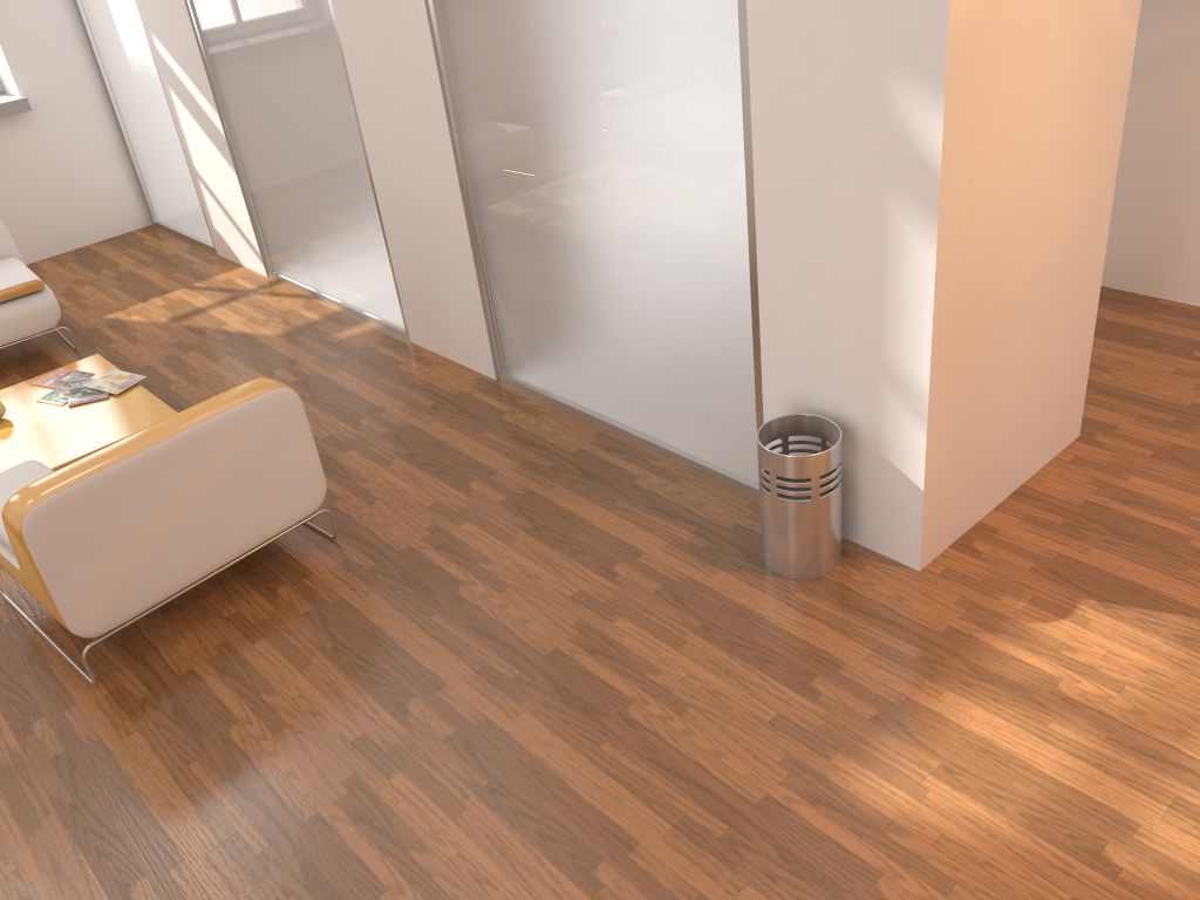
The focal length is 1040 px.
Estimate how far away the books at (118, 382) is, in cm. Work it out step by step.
Endpoints: (84, 385), (145, 377)
True size ≈ 27.9 cm
Size in the image = sqrt((145 - 84)^2 + (385 - 377)^2) = 62 px
Distance from the camera = focal length * true size / size in the image = 1040 * 27.9 / 62 = 468.0 cm
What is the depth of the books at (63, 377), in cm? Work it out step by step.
Endpoints: (33, 381), (95, 374)
True size ≈ 28.6 cm
Size in the image = sqrt((95 - 33)^2 + (381 - 374)^2) = 62 px
Distance from the camera = focal length * true size / size in the image = 1040 * 28.6 / 62 = 479.7 cm
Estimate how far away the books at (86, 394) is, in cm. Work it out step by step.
Endpoints: (68, 403), (108, 394)
True size ≈ 18.7 cm
Size in the image = sqrt((108 - 68)^2 + (403 - 394)^2) = 41 px
Distance from the camera = focal length * true size / size in the image = 1040 * 18.7 / 41 = 474.3 cm
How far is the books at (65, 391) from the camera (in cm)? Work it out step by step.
Endpoints: (38, 402), (87, 380)
True size ≈ 23.9 cm
Size in the image = sqrt((87 - 38)^2 + (402 - 380)^2) = 54 px
Distance from the camera = focal length * true size / size in the image = 1040 * 23.9 / 54 = 460.3 cm
